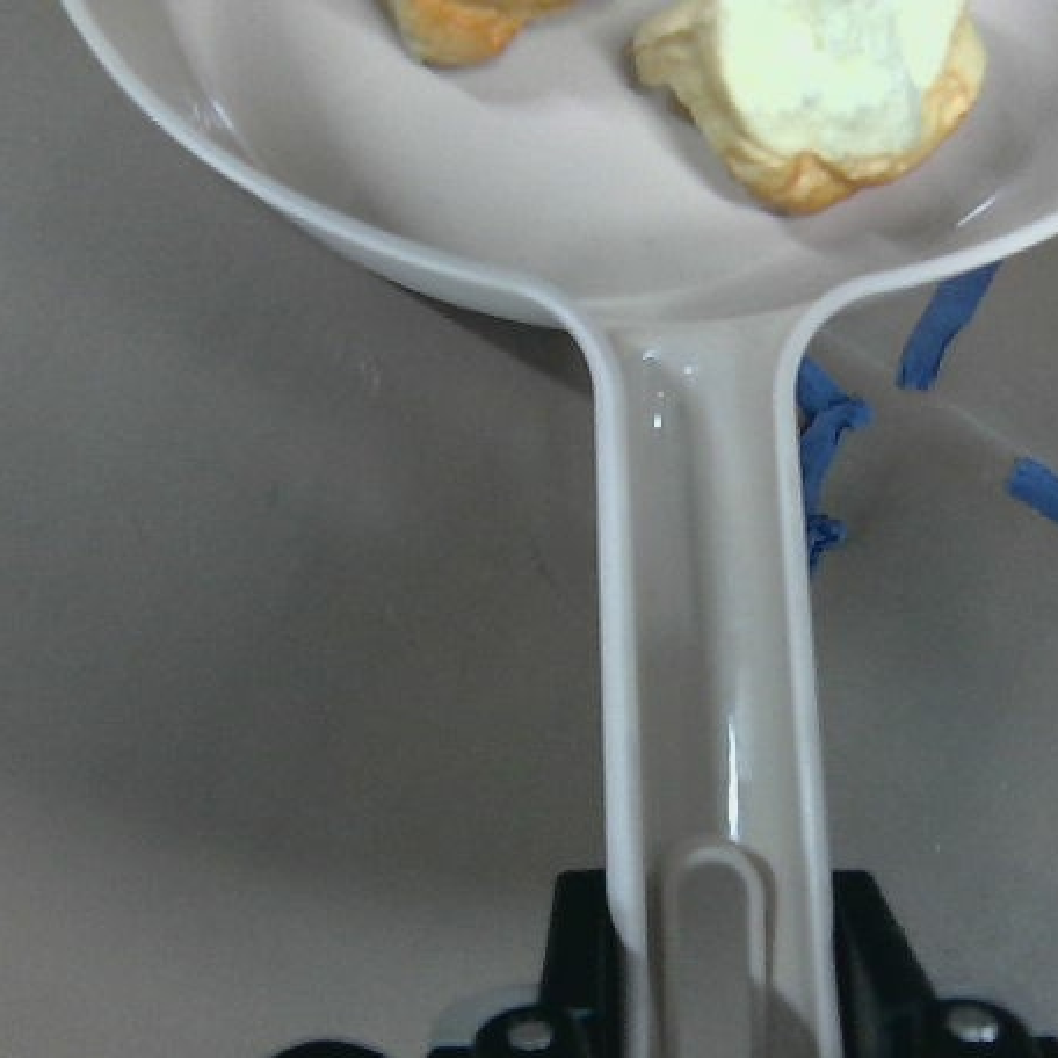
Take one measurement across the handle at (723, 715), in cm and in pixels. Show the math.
True span ≈ 2.8 cm
Opposite edges: (606, 721), (815, 712)
Span in the image = sqrt((815 - 606)^2 + (721 - 712)^2) = 209 px
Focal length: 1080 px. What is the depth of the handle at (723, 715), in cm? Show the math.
Depth = focal length * true span / span in the image = 1080 * 2.8 / 209 = 14.5 cm
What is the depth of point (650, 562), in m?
0.153
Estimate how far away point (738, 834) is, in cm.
14.5
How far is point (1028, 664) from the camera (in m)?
0.239
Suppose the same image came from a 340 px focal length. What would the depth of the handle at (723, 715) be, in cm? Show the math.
Depth = focal length * true span / span in the image = 340 * 2.8 / 209 = 4.6 cm
